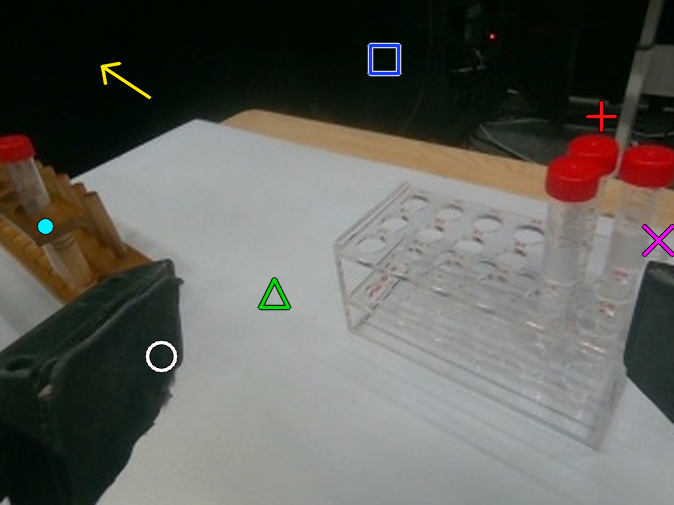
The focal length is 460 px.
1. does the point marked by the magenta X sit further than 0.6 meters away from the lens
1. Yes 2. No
2
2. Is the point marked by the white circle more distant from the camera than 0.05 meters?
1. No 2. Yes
2
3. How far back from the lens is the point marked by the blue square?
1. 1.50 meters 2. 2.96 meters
1
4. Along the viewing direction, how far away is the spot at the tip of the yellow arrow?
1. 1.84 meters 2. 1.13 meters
2
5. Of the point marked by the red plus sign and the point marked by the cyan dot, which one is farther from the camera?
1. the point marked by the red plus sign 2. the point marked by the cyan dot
1
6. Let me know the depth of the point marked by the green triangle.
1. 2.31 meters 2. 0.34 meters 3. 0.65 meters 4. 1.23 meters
2
